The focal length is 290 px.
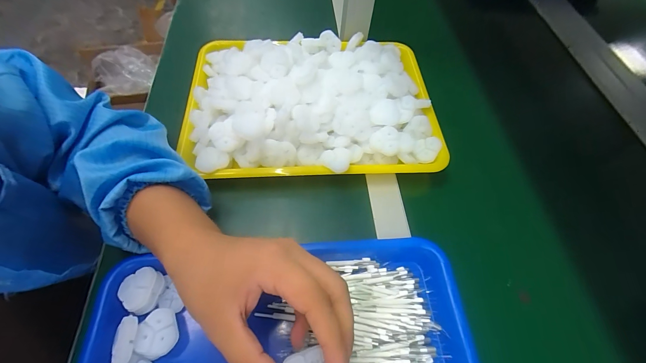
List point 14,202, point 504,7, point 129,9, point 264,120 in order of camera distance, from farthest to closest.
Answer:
point 129,9
point 504,7
point 264,120
point 14,202

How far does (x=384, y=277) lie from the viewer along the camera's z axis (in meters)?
0.293

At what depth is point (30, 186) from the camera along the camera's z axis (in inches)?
9.52

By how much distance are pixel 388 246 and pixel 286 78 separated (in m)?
0.236

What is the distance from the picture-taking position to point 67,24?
138.3 centimetres

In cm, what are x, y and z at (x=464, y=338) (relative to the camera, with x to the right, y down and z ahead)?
(13.4, 14.9, 27.3)

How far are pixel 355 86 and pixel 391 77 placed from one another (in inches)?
2.61

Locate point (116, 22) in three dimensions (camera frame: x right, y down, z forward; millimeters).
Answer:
(-995, -770, 1390)

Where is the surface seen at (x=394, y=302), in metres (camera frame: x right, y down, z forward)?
(0.068, 0.116, 0.274)

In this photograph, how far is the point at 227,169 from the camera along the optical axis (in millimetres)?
334

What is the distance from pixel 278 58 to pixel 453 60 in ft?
2.835

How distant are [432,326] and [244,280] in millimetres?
190

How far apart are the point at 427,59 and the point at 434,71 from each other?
0.198 ft

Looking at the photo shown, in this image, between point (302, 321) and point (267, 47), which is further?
point (267, 47)

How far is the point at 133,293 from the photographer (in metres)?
0.262

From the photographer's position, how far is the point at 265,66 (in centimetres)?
37.1

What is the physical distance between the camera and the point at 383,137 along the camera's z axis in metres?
0.354

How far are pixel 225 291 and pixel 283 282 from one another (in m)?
0.045

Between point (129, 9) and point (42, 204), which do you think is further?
point (129, 9)

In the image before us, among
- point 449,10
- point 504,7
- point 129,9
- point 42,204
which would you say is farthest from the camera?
point 129,9

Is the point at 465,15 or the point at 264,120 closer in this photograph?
the point at 264,120

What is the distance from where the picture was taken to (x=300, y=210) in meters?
0.368

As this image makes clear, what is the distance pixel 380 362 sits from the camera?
253mm
